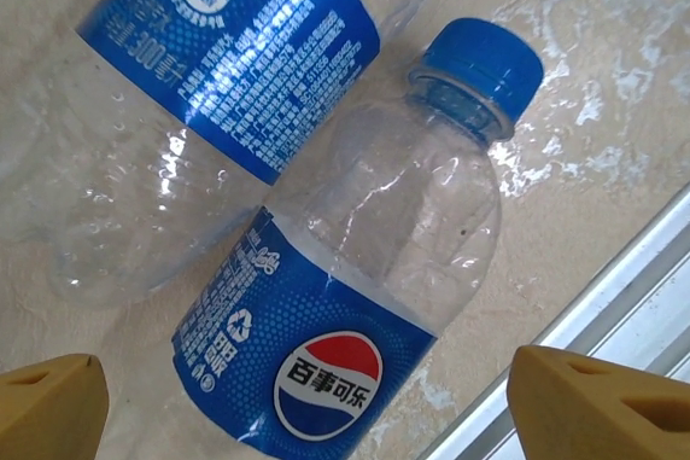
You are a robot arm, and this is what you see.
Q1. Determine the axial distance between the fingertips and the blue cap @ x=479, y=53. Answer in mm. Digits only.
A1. 48

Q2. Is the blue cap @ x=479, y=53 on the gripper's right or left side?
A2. right

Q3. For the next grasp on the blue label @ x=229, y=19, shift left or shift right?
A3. left

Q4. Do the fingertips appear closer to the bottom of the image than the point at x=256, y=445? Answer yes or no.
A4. No.

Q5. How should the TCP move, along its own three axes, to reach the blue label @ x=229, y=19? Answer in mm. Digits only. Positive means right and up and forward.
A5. [-14, 63, 25]

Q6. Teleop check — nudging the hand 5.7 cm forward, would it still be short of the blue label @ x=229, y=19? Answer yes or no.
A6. No.

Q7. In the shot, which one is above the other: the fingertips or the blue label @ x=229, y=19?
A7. The blue label @ x=229, y=19.

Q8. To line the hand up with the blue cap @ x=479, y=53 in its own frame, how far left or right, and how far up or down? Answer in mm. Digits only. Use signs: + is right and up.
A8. [42, 54]

